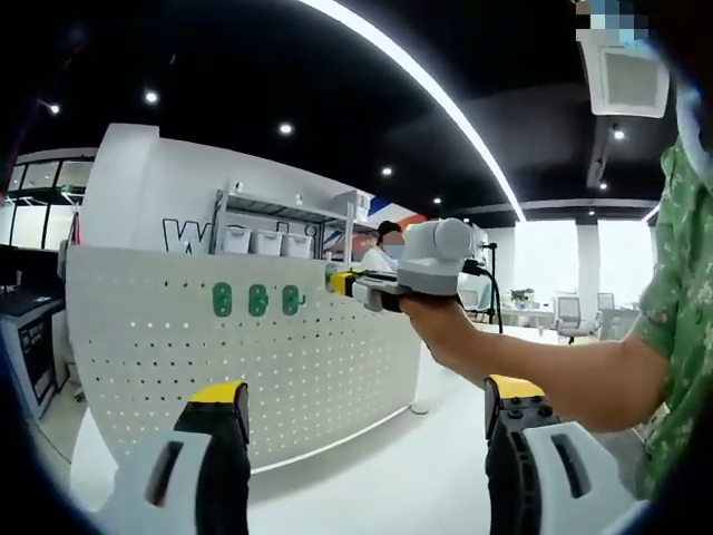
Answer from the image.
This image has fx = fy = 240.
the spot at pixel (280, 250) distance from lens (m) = 2.29
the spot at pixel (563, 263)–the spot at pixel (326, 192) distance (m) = 5.24
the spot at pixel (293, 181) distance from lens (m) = 2.91
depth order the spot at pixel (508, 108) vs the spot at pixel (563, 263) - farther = spot at pixel (563, 263)
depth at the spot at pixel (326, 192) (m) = 3.30
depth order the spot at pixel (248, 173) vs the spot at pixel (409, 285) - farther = spot at pixel (248, 173)
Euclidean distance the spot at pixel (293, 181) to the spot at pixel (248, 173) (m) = 0.65
